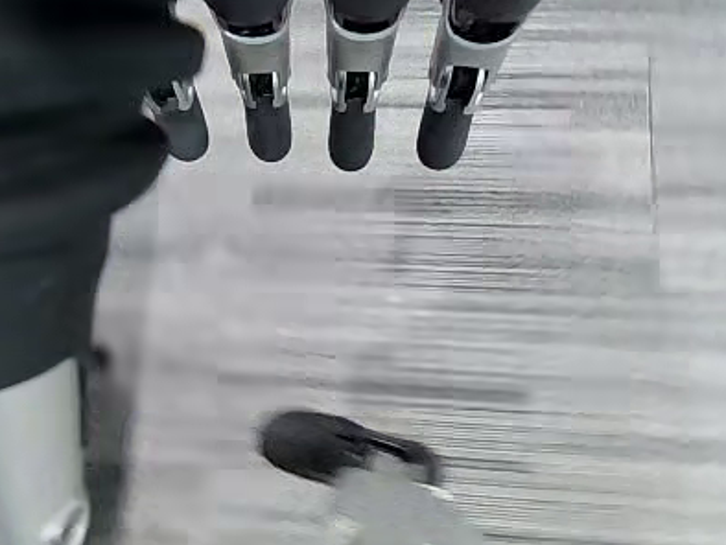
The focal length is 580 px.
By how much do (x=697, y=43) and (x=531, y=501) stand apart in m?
0.521

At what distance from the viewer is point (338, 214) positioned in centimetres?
64.4

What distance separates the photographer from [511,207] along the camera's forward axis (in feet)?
2.118

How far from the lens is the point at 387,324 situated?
62.1 centimetres

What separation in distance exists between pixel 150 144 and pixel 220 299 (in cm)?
57.4

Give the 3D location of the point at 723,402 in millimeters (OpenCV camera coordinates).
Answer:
(353, 129, 610)

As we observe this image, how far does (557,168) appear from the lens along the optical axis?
2.145 ft

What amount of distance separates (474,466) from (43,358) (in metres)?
0.580

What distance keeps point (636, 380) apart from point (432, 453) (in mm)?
217

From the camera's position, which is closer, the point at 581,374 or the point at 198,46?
the point at 198,46

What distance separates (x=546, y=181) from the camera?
0.651 m

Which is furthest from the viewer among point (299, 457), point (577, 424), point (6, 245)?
point (577, 424)

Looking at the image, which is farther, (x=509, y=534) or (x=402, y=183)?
(x=402, y=183)

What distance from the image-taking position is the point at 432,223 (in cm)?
64.2

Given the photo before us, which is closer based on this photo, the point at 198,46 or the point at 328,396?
the point at 198,46

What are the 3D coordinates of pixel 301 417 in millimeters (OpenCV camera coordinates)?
(-62, 146, 581)

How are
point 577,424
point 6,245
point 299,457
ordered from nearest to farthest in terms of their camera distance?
point 6,245 → point 299,457 → point 577,424

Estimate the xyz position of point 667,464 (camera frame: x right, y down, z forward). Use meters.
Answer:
(0.296, 0.189, 0.598)

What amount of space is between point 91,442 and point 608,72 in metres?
0.689

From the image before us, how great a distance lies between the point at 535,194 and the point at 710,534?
1.220ft

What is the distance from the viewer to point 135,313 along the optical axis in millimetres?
622

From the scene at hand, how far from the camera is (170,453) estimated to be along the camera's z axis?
0.594m

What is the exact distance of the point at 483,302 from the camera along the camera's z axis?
62.6 centimetres
